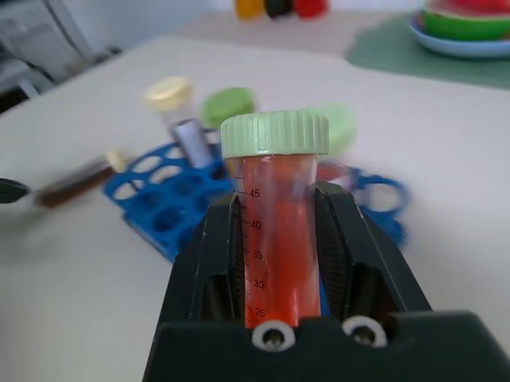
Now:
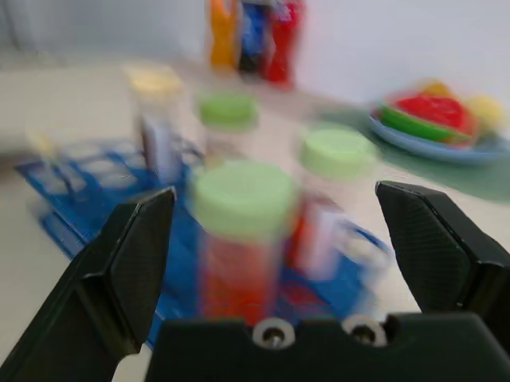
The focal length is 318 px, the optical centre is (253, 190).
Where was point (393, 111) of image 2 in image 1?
[437, 16]
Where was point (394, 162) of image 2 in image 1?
[447, 76]
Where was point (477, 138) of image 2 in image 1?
out of view
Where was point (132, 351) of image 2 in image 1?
on the gripper
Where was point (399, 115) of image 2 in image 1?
[445, 19]
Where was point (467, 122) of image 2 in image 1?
out of view
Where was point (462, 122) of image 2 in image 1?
out of view
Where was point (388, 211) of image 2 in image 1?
on the gripper
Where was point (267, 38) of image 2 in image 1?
out of view
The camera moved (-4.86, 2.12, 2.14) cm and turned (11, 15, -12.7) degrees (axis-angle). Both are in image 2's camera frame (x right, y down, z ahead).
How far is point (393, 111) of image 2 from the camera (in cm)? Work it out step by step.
Same point in image 1: (437, 16)
Lens distortion: small
With the camera's turn undone = (437, 16) rotated by (-11, -15, 12.7) degrees = (352, 130)
Disparity in x = 352 - 393 = -41 px
Pixels from centre = 352 - 253 = 99 px
Depth = (focal length × move right - pixels from centre × move ahead) / disparity = (318 × (-4.86) - 99 × 2.14) / (-41) = (-1545.48 - 211.86) / (-41) = -1757.34 / (-41) = 42.9 cm
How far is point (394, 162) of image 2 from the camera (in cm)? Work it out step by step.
Same point in image 1: (447, 76)
Lens distortion: small
With the camera's turn undone = (447, 76) rotated by (-11, -15, 12.7) degrees = (353, 180)
Disparity in x = 353 - 394 = -41 px
Pixels from centre = 353 - 253 = 100 px
Depth = (focal length × move right - pixels from centre × move ahead) / disparity = (318 × (-4.86) - 100 × 2.14) / (-41) = (-1545.48 - 214) / (-41) = -1759.48 / (-41) = 42.9 cm
